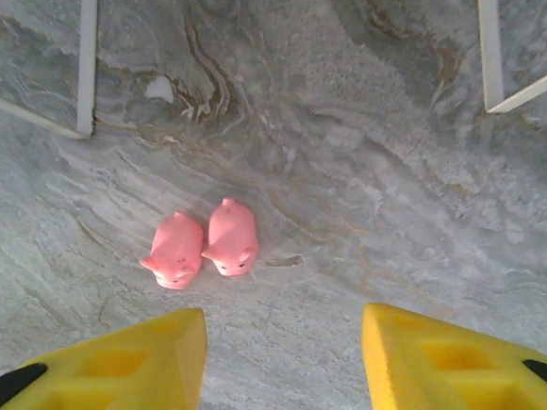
Horizontal alignment with the white shelf leg at (495, 98) requires moving which way, left or right?
right
Left or right of the gripper: the small pink plastic pig at (174, 261)?
left
The white shelf leg at (495, 98): how far in front of the fingers, along the direction the hand points in m? Leave out the unit.
0.173
The small pink plastic pig at (174, 261) — how far ahead of the fingertips along the approach axis in m? Leave out the unit.
0.113
